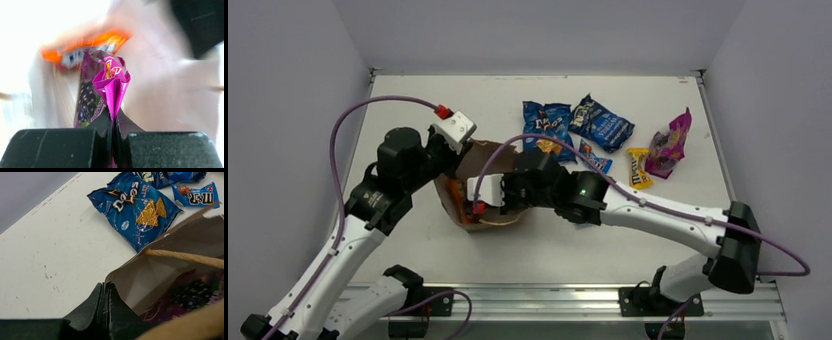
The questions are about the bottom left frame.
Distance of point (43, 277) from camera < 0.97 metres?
yes
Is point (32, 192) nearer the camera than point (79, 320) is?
no
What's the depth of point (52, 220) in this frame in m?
about 0.554 metres
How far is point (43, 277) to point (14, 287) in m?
about 0.088 metres
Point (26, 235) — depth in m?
about 0.552 metres
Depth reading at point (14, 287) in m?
about 0.488 metres
